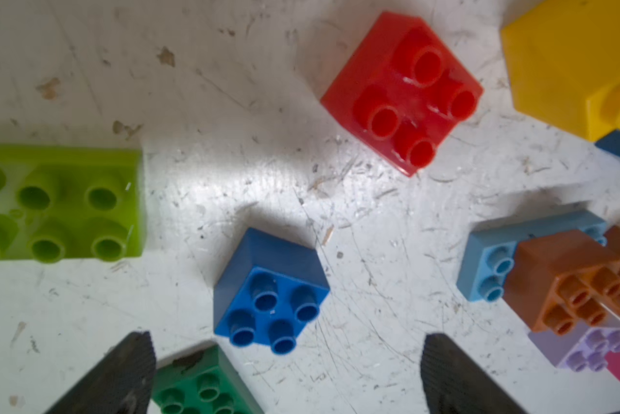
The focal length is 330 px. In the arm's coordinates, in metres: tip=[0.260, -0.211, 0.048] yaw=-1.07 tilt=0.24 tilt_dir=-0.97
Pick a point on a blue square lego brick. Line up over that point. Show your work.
Blue square lego brick: at (271, 289)
Going straight down, the gripper lands at: (277, 306)
Offset right in the image ≈ -0.002 m
Offset up in the image ≈ 0.008 m
Image right, in the arm's axes = (cos(yaw), sin(yaw)) = (cos(-1.07), sin(-1.07)) = (0.480, -0.877)
Image up, in the arm's axes = (-sin(yaw), cos(yaw)) = (0.877, 0.480)
Move = offset right * image right + offset up * image up = -0.002 * (0.480, -0.877) + 0.008 * (0.877, 0.480) = (0.006, 0.006) m
Goal = tip + move = (0.260, -0.211) + (0.006, 0.006) = (0.266, -0.205) m
Distance to move = sqrt(0.006^2 + 0.006^2) = 0.008 m
Lined up to begin with (within 0.02 m)? 0.008 < 0.02, so yes
